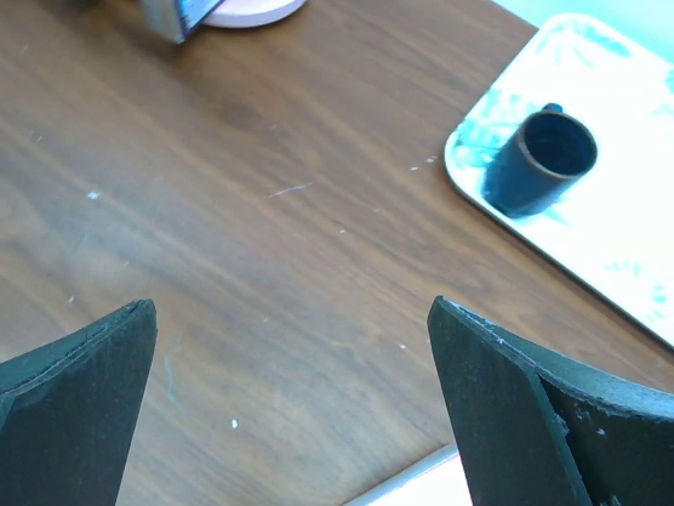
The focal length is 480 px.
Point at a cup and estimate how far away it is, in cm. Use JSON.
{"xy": [550, 151], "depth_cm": 39.3}
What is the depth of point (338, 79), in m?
0.47
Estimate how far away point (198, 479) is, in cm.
31.6
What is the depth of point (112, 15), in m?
0.47
